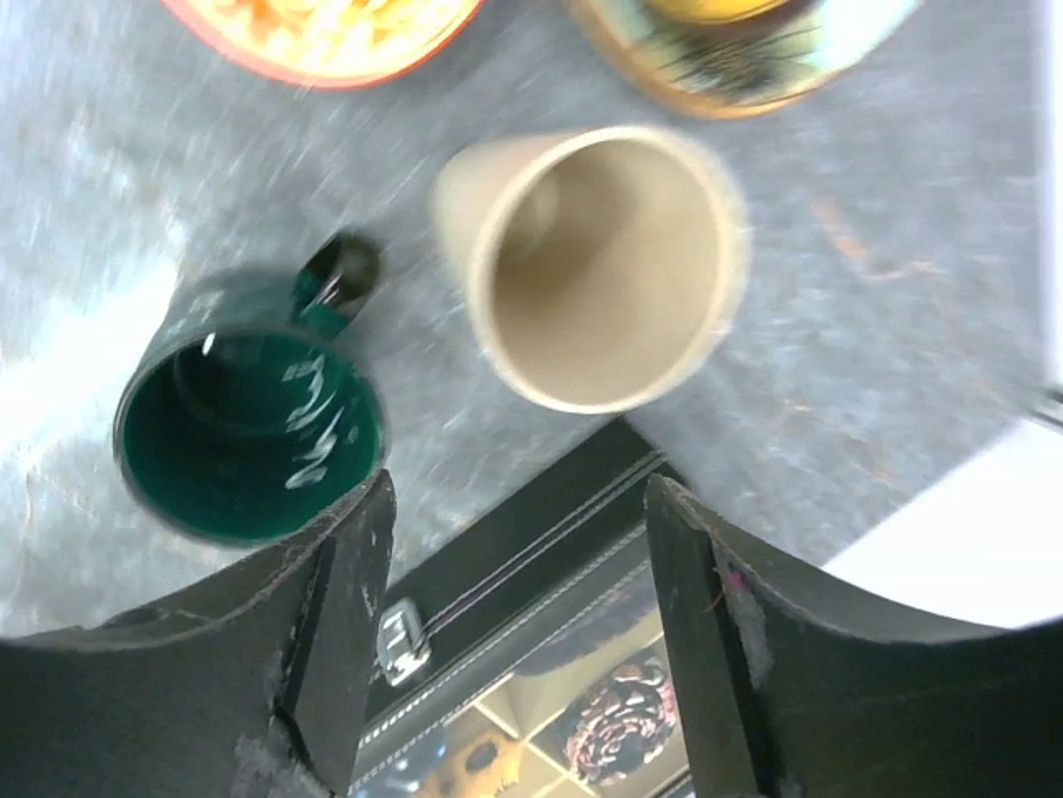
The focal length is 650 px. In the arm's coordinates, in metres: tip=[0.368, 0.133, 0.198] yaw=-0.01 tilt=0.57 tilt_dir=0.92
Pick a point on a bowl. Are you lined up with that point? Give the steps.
Bowl: pixel (259, 34)
Going straight down, the gripper lands at: (382, 296)
Gap right in the picture ≈ -0.039 m
Gap up in the picture ≈ 0.104 m
Picture right, in the arm's axes = (cos(yaw), sin(yaw)) = (cos(-0.01), sin(-0.01)) = (1.000, -0.010)
Picture up, in the arm's axes = (-sin(yaw), cos(yaw)) = (0.010, 1.000)
Move = gap right × picture right + gap up × picture up = -0.039 × (1.000, -0.010) + 0.104 × (0.010, 1.000) = (-0.038, 0.104) m
Goal = tip + move = (0.368, 0.133) + (-0.038, 0.104) = (0.330, 0.237) m
Distance to move = √((-0.038)² + 0.104²) = 0.111 m
Lined up (within 0.02 m)? 0.111 ≥ 0.02, so no
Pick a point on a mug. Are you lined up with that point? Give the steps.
Mug: pixel (249, 424)
Going straight down, the gripper lands at: (382, 296)
Gap right in the picture ≈ -0.067 m
Gap up in the picture ≈ -0.053 m
Picture right, in the arm's axes = (cos(yaw), sin(yaw)) = (cos(-0.01), sin(-0.01)) = (1.000, -0.010)
Picture up, in the arm's axes = (-sin(yaw), cos(yaw)) = (0.010, 1.000)
Move = gap right × picture right + gap up × picture up = -0.067 × (1.000, -0.010) + (-0.053) × (0.010, 1.000) = (-0.068, -0.052) m
Goal = tip + move = (0.368, 0.133) + (-0.068, -0.052) = (0.300, 0.081) m
Distance to move = √((-0.068)² + (-0.052)²) = 0.086 m
Lined up (within 0.02 m)? 0.086 ≥ 0.02, so no
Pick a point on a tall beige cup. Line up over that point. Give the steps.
Tall beige cup: pixel (595, 245)
Going straight down, the gripper lands at: (382, 296)
Gap right in the picture ≈ 0.084 m
Gap up in the picture ≈ 0.027 m
Picture right, in the arm's axes = (cos(yaw), sin(yaw)) = (cos(-0.01), sin(-0.01)) = (1.000, -0.010)
Picture up, in the arm's axes = (-sin(yaw), cos(yaw)) = (0.010, 1.000)
Move = gap right × picture right + gap up × picture up = 0.084 × (1.000, -0.010) + 0.027 × (0.010, 1.000) = (0.084, 0.026) m
Goal = tip + move = (0.368, 0.133) + (0.084, 0.026) = (0.452, 0.159) m
Distance to move = √(0.084² + 0.026²) = 0.088 m
Lined up to begin with (within 0.02 m)? 0.088 ≥ 0.02, so no
